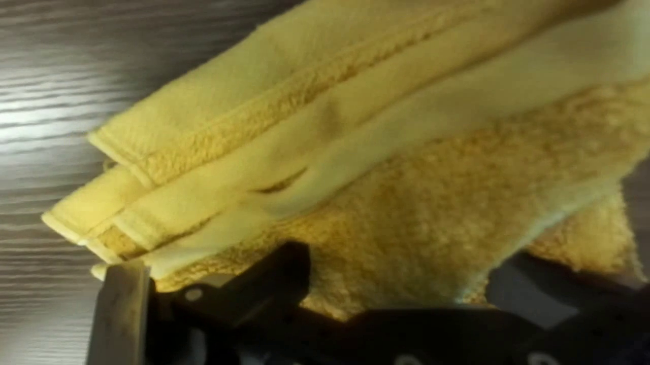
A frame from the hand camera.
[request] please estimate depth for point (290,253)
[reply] 0.127 meters.
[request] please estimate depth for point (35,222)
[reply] 0.158 meters.
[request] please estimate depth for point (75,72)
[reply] 0.125 meters.
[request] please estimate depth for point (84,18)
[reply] 0.116 meters.
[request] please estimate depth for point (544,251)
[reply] 0.122 meters.
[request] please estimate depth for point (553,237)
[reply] 0.121 meters.
